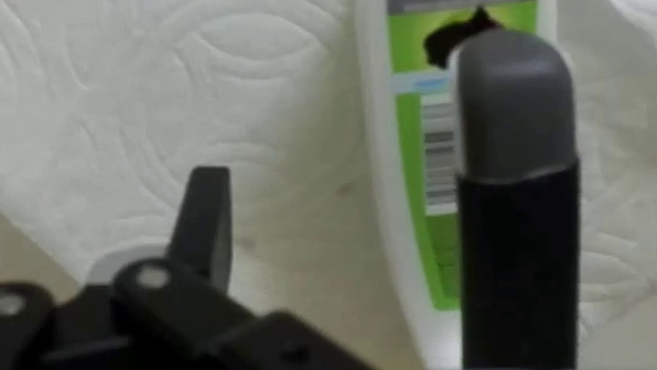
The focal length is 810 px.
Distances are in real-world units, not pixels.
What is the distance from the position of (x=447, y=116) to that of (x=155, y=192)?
2.90 inches

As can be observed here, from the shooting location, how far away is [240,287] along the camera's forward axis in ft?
0.679

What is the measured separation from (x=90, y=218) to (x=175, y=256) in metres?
0.077

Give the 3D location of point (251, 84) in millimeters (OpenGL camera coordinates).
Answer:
(-18, 23, -186)

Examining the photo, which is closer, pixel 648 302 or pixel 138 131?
pixel 138 131

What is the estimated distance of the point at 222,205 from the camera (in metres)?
0.141

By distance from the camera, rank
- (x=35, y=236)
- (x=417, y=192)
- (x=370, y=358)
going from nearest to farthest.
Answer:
(x=417, y=192) → (x=35, y=236) → (x=370, y=358)

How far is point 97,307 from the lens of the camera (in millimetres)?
116

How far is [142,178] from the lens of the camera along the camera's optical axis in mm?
192

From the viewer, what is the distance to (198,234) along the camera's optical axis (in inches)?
5.09

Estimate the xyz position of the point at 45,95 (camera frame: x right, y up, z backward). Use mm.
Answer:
(-65, 21, -181)

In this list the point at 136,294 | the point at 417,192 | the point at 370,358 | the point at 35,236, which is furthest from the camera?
the point at 370,358

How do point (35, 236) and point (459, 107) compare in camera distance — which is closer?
point (459, 107)

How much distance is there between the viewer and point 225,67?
18.4 cm

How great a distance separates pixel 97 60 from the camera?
179 millimetres

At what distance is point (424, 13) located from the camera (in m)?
0.155

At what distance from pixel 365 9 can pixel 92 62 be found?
65 millimetres

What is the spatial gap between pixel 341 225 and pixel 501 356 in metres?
0.071

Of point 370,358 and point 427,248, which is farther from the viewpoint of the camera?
point 370,358

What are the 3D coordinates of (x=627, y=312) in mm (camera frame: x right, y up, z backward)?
(79, -33, -222)

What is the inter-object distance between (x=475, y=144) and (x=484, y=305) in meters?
0.028

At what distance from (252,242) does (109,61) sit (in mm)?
57

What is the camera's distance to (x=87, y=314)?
116 millimetres
